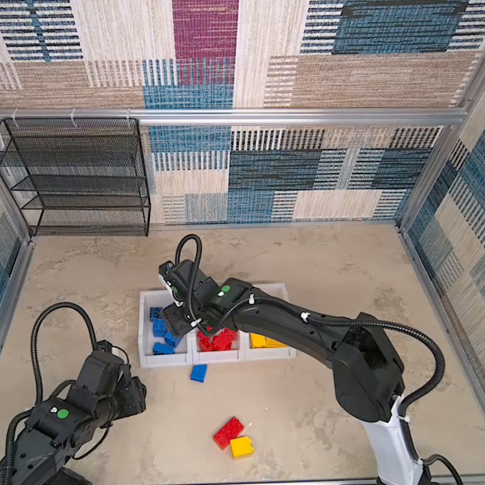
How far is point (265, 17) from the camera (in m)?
0.803
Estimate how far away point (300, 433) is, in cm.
84.1
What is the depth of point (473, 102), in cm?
92.9
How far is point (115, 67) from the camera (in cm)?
87.8
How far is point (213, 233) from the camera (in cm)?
121.2
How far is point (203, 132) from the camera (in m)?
1.025
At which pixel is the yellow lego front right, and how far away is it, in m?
(242, 446), 0.806 m
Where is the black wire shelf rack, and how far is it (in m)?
(68, 176), 1.114 m
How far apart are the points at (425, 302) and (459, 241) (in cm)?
17.9
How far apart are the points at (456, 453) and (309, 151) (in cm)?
78.8
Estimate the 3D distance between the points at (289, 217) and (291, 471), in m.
0.742
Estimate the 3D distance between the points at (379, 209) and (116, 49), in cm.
88.4
